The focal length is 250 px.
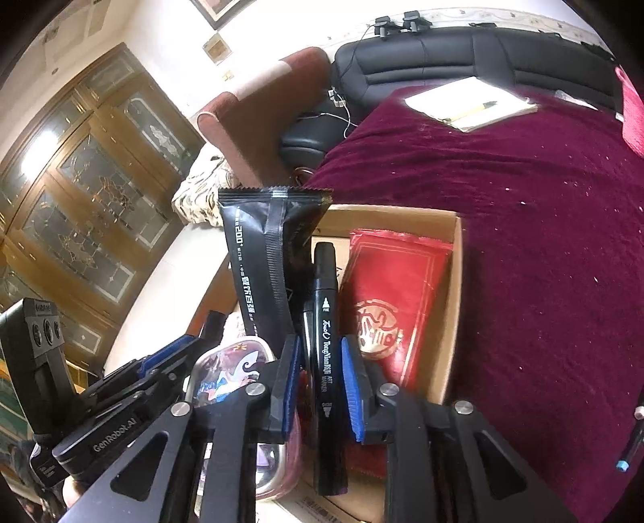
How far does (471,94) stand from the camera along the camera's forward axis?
28.0 cm

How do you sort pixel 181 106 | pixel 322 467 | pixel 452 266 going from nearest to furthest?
pixel 322 467 < pixel 452 266 < pixel 181 106

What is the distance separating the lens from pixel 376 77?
0.971m

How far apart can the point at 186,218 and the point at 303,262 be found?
99.09 inches

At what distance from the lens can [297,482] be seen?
8.7 cm

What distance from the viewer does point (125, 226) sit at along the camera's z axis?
6.842 feet

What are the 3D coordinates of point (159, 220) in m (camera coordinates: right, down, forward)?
(-1.842, -0.665, 2.405)

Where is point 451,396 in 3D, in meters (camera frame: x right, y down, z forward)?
(0.084, 0.076, 0.127)

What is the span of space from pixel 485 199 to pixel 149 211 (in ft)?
9.914

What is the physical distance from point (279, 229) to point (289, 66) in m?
1.429

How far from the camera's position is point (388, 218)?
0.183 meters

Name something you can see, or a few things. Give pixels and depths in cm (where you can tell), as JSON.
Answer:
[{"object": "maroon velvet tablecloth", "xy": [543, 241]}, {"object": "upright black art marker", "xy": [325, 341], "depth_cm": 11.2}, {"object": "red booklet", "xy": [394, 293], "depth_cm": 14.7}]

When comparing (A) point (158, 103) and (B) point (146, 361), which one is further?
(A) point (158, 103)

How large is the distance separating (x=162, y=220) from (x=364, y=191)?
2916mm

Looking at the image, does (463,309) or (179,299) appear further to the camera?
(179,299)

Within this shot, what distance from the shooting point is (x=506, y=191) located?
0.181m

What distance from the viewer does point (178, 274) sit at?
2065mm

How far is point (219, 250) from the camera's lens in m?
1.905
